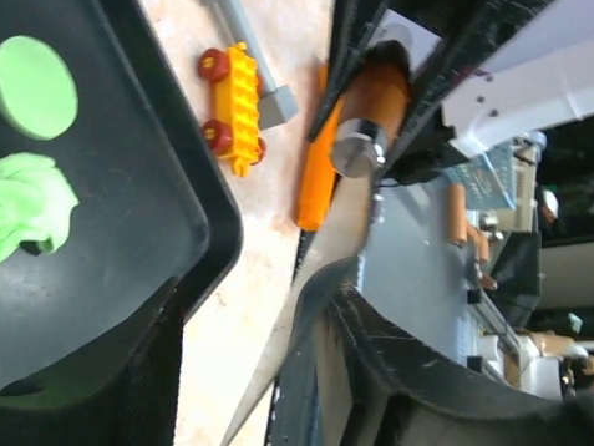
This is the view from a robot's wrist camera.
Q1. Is the spot at pixel [126, 23] farther from the camera than the spot at pixel [568, 262], or is it the other way around?
(a) the spot at pixel [568, 262] (b) the spot at pixel [126, 23]
A1. (a) the spot at pixel [568, 262]

Q2. Camera-to-spot at pixel [293, 127] range?
(a) 81.9 cm (b) 163.7 cm (c) 115.8 cm (d) 57.9 cm
A2. (d) 57.9 cm

Q3. How much distance separates the camera from the spot at pixel [99, 110]?
(a) 35.9 cm (b) 19.3 cm
A3. (a) 35.9 cm

Q4. Between the spot at pixel [568, 262] and the spot at pixel [243, 353], how far is it?
(a) 217.5 cm (b) 100.3 cm (c) 471.5 cm
A4. (c) 471.5 cm

